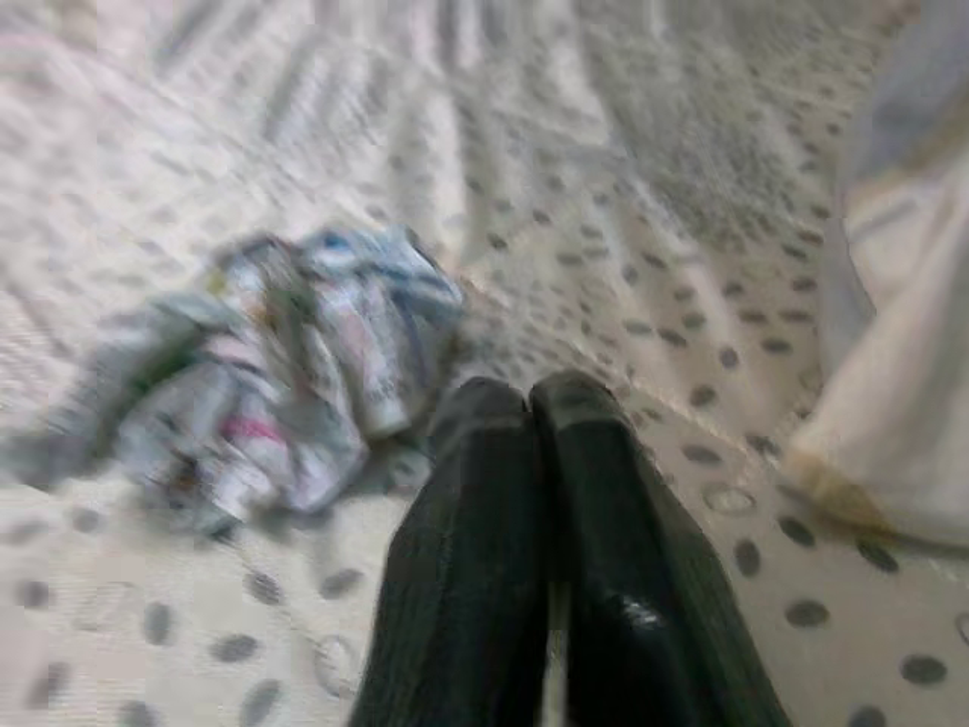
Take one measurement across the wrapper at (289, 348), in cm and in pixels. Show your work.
True size: about 9.5 cm
Endpoints: (141, 490), (410, 232)
Apparent size = sqrt((410 - 141)^2 + (490 - 232)^2) = 373 px
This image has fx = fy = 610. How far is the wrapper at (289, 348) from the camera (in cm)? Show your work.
Depth = focal length * true size / apparent size = 610 * 9.5 / 373 = 15.5 cm
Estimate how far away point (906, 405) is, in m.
0.126
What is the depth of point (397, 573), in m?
0.063
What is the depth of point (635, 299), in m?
0.190
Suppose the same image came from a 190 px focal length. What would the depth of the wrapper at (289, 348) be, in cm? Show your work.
Depth = focal length * true size / apparent size = 190 * 9.5 / 373 = 4.8 cm
